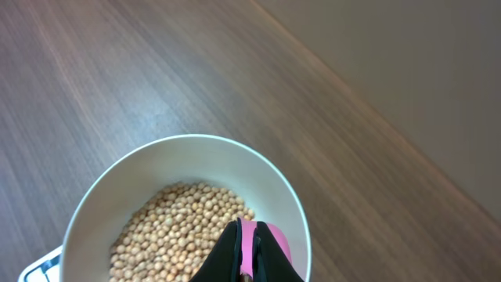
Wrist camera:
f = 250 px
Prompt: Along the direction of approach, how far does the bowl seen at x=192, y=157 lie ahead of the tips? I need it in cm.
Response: 13.3 cm

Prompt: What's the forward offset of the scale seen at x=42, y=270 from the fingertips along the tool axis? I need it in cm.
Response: 8.2 cm

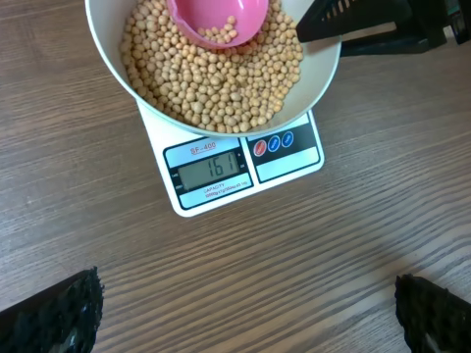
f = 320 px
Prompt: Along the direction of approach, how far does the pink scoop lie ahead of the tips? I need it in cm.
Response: 21.4 cm

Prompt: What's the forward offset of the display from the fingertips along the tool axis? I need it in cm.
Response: 18.6 cm

